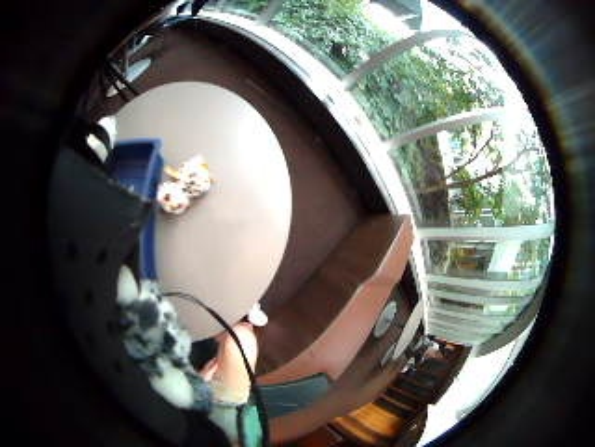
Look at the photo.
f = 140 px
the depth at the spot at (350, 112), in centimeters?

93.5 centimeters

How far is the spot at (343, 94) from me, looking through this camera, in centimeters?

95.4 centimeters

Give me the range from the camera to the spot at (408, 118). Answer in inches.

31.8 inches

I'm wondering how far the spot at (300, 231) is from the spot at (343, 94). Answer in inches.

49.1 inches

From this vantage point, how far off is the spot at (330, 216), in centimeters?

114.1 centimeters

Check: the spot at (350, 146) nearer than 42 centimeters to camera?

No

